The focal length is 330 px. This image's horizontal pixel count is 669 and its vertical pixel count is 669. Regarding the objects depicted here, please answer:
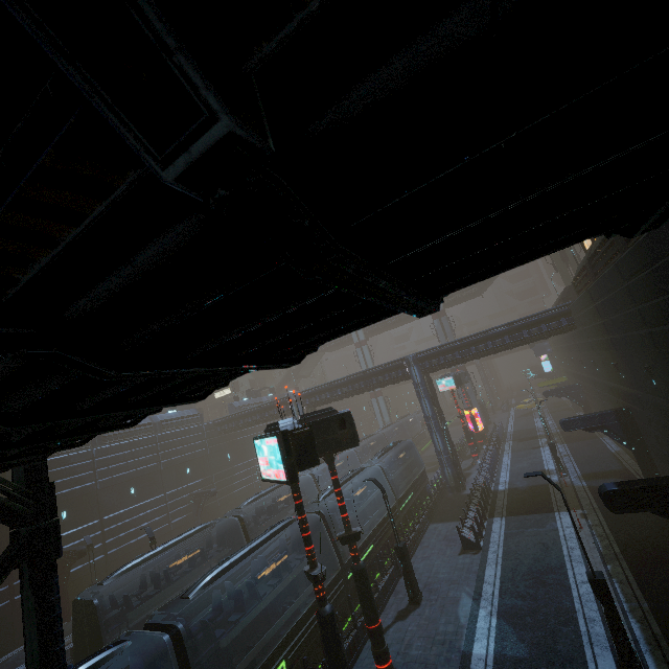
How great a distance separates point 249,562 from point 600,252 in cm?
2504

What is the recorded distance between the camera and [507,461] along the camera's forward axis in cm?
3256

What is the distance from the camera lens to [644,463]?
19016 millimetres

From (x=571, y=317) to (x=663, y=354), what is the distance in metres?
13.5

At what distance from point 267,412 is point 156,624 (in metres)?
27.5

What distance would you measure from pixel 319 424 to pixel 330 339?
1050 centimetres

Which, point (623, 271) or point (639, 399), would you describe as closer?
point (623, 271)

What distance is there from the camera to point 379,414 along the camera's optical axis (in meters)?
56.1

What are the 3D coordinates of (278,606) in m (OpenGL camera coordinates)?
(-2.61, -12.73, -15.64)

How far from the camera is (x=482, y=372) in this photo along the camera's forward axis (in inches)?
2881

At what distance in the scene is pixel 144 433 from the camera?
35156 mm

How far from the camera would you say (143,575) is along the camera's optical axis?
16734mm

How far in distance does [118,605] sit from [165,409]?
37.0 metres

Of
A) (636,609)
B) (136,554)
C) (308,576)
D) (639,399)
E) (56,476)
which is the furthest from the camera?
(136,554)

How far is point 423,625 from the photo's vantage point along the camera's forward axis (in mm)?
13938

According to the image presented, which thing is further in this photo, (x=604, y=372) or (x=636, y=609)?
(x=604, y=372)

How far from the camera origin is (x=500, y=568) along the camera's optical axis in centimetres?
1630

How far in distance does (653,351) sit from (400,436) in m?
39.1

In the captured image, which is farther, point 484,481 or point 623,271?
point 484,481

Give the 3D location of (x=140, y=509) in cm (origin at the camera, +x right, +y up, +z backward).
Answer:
(-1842, -1664, -3178)

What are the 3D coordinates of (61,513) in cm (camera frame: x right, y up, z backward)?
(-2208, -1448, -2702)

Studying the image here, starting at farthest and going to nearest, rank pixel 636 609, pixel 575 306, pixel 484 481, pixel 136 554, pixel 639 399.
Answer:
pixel 136 554
pixel 484 481
pixel 575 306
pixel 639 399
pixel 636 609

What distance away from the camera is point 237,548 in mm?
20375
